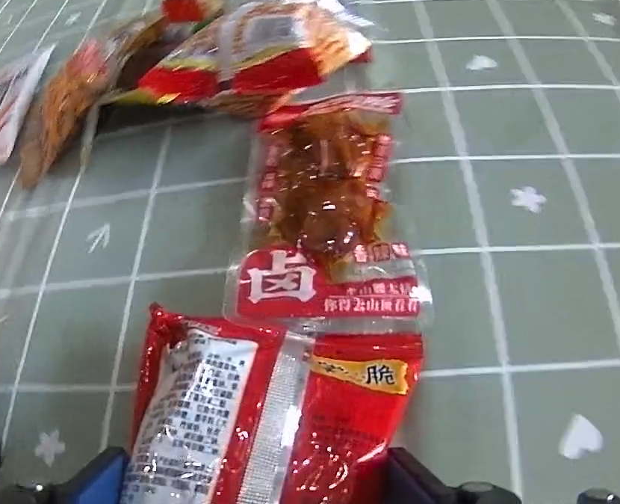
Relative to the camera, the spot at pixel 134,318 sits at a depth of 22.3 cm.
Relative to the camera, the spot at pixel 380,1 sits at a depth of 33.3 cm.
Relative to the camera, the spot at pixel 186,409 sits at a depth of 13.1 cm.
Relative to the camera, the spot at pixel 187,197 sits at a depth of 25.7 cm.
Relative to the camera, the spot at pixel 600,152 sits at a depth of 23.6 cm.
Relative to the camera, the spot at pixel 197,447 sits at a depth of 12.5 cm.
